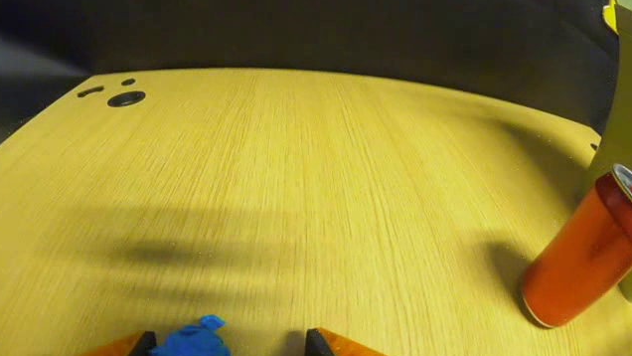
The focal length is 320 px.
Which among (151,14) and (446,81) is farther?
(446,81)

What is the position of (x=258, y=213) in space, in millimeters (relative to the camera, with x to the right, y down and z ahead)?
(-37, 26, 203)

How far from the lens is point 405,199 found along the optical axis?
9.34 inches

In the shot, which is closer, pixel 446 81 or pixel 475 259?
pixel 475 259

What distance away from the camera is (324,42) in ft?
1.372

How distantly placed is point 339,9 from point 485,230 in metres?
0.343

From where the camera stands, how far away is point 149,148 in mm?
253

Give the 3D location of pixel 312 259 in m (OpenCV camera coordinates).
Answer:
(-0.001, 0.052, 0.177)

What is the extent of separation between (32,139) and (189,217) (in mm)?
257

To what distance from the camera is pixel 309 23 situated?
1.277 feet

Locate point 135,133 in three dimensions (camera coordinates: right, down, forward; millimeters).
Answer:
(-174, -53, 274)

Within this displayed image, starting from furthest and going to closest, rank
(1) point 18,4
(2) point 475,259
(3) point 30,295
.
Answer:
(1) point 18,4
(2) point 475,259
(3) point 30,295

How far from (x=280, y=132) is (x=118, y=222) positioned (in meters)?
0.174

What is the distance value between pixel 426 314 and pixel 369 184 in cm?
12.2

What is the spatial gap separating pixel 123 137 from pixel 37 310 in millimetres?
209

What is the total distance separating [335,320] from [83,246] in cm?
15.7

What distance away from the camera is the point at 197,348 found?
0.107m

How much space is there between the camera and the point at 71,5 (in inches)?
11.60

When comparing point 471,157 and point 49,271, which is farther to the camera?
point 471,157

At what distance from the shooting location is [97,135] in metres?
0.265

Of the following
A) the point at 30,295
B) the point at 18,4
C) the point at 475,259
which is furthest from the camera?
the point at 18,4

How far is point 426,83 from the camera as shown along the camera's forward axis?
0.488 meters

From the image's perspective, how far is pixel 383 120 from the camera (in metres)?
0.351
